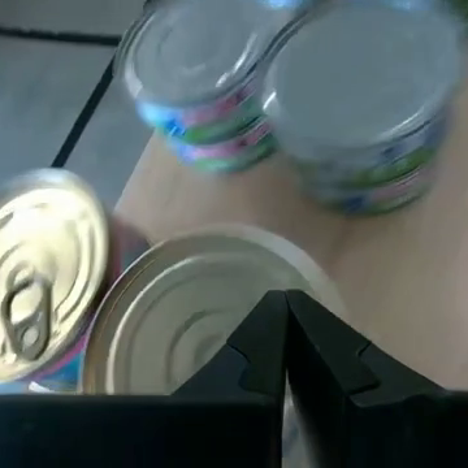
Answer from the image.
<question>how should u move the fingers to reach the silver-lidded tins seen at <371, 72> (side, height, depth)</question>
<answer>The hand-frame displacement from the fingertips to the silver-lidded tins seen at <371, 72> is 3.7 cm to the right, 6.0 cm up and 8.0 cm forward.</answer>
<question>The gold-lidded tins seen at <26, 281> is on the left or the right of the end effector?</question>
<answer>Compared with the jaws, the gold-lidded tins seen at <26, 281> is off to the left.</answer>
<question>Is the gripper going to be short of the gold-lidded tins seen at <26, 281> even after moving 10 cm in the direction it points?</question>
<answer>no</answer>
